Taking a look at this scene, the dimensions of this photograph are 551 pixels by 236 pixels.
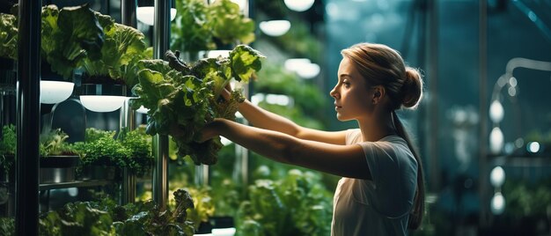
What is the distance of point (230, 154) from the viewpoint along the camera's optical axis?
512cm

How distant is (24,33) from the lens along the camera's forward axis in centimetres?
190

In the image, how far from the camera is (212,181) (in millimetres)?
4582

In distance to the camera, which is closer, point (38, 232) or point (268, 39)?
point (38, 232)

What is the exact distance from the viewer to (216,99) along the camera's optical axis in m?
2.37

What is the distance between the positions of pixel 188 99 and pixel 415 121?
6.40 m

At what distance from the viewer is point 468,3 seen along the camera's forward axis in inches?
333

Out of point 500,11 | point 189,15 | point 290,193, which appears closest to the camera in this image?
point 189,15

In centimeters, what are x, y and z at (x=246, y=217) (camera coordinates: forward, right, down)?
(396, -16, 55)

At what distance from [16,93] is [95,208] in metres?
0.42

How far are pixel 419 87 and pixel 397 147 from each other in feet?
0.88

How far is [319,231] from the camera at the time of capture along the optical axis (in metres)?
3.92

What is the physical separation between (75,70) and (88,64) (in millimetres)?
51

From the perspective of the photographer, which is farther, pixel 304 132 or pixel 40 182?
pixel 304 132

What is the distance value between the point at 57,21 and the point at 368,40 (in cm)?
705

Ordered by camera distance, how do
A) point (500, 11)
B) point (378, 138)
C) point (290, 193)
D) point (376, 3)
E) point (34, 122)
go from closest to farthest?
point (34, 122) < point (378, 138) < point (290, 193) < point (500, 11) < point (376, 3)

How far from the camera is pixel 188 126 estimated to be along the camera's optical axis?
214 cm

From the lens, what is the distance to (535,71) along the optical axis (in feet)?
24.8

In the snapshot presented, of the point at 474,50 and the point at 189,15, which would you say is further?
the point at 474,50

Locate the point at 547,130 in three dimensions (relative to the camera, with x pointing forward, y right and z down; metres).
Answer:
(7.48, 2.88, 0.13)

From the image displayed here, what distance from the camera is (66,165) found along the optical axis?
2164 millimetres

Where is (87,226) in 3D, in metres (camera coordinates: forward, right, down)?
(2.07, -0.55, 0.32)

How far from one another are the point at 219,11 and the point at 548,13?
3304mm
